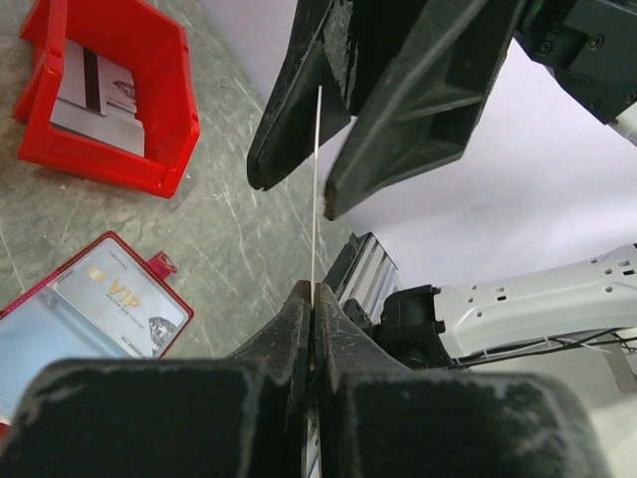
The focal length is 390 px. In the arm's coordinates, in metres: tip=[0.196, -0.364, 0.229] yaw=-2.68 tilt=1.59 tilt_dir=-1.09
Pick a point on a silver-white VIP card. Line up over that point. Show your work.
Silver-white VIP card: pixel (106, 286)
Where the gripper would land: (81, 410)
Offset right in the picture ≈ -0.022 m (as if seen from straight overhead; perspective puts the point's pixel right of the landing spot)
Offset up in the picture ≈ 0.082 m
Picture right, in the arm's axes = (cos(yaw), sin(yaw)) = (cos(-2.68), sin(-2.68)) = (-0.895, -0.445)
Picture up, in the arm's axes = (-sin(yaw), cos(yaw)) = (0.445, -0.895)
Move = offset right * picture right + offset up * picture up = -0.022 * (-0.895, -0.445) + 0.082 * (0.445, -0.895) = (0.056, -0.064) m
Target = tip + move = (0.196, -0.364) + (0.056, -0.064) = (0.252, -0.428) m
Distance to move = sqrt(0.056^2 + (-0.064)^2) = 0.085 m
Already lined up (within 0.02 m)? 0.085 >= 0.02, so no
